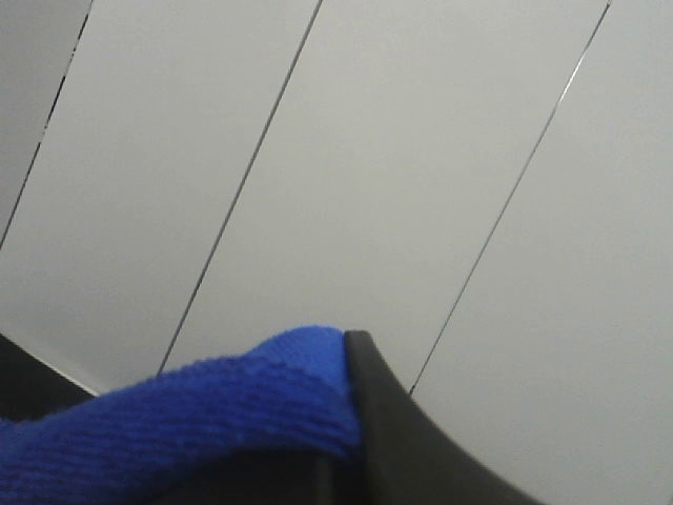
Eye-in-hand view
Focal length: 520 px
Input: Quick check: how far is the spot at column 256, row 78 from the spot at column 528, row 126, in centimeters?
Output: Approx. 31.4 cm
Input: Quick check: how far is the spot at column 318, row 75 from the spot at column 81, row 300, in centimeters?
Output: Approx. 43.2 cm
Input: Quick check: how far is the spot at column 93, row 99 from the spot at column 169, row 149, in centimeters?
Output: Approx. 11.4 cm
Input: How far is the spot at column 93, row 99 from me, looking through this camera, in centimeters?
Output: Approx. 65.6 cm
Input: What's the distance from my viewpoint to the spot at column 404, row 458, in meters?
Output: Approx. 0.070 m
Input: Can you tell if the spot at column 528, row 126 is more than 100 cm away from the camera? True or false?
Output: False
